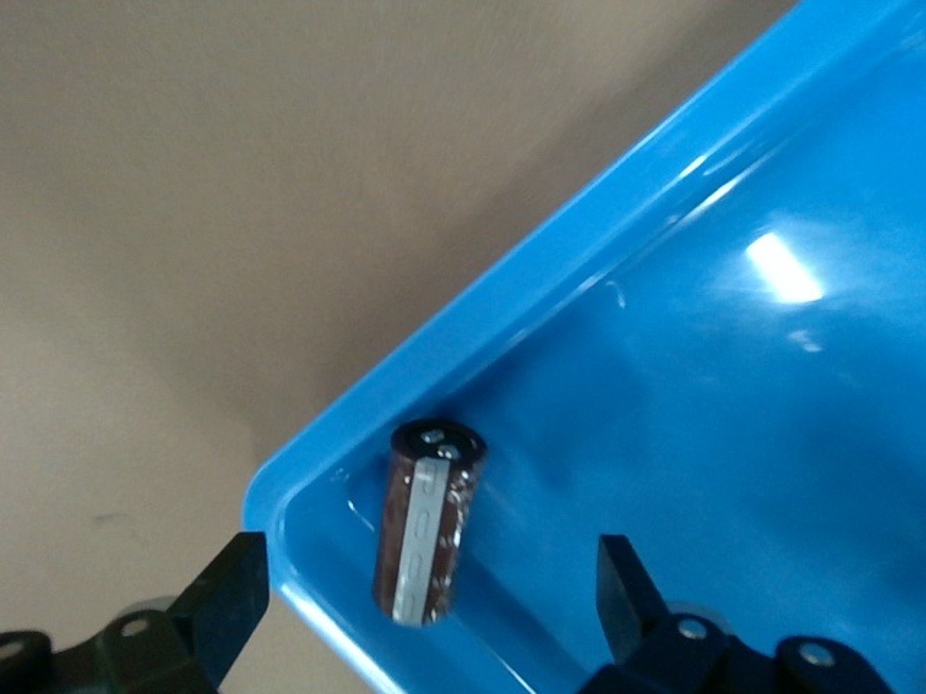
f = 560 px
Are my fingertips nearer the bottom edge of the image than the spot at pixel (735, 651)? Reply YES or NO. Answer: NO.
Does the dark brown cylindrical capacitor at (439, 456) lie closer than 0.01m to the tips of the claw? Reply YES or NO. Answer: NO.
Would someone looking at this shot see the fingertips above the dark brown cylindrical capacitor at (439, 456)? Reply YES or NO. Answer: NO.
